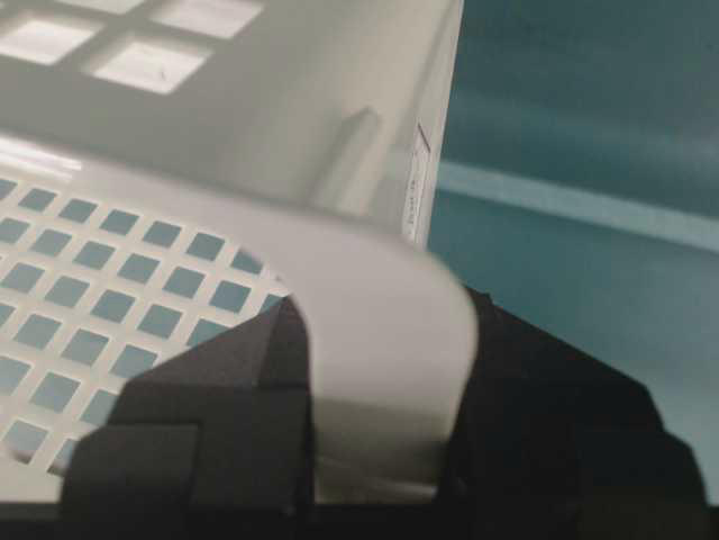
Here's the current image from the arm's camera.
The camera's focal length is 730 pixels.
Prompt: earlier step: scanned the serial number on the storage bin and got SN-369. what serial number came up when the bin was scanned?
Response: SN-369

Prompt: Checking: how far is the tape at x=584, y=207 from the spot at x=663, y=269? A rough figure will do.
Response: 4 cm

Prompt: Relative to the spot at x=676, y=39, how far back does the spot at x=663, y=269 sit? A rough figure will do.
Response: 5 cm

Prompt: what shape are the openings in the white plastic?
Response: they're roughly square with slightly rounded corners.

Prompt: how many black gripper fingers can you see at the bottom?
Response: two

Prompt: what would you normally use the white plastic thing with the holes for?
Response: it's normally used for holding and carrying things like laundry or household bits.

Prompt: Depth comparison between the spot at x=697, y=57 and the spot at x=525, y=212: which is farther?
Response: the spot at x=525, y=212

